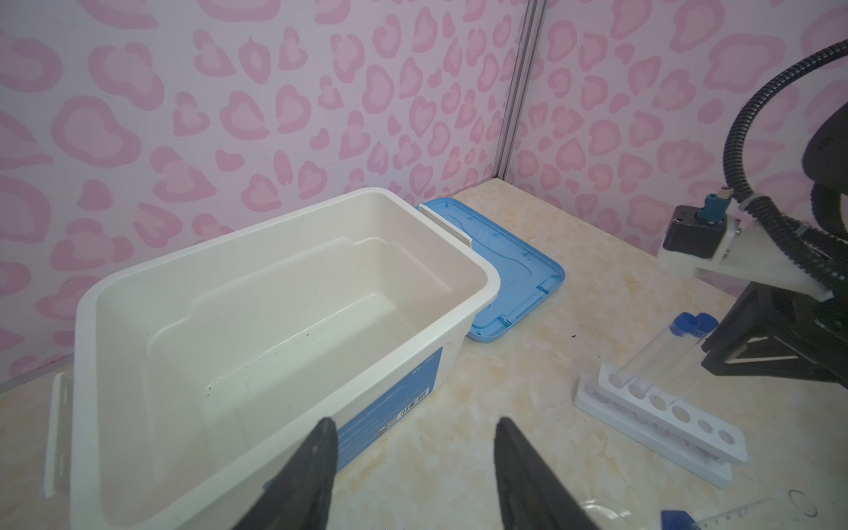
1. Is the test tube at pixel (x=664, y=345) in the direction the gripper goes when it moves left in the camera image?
no
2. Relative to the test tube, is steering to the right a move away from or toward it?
toward
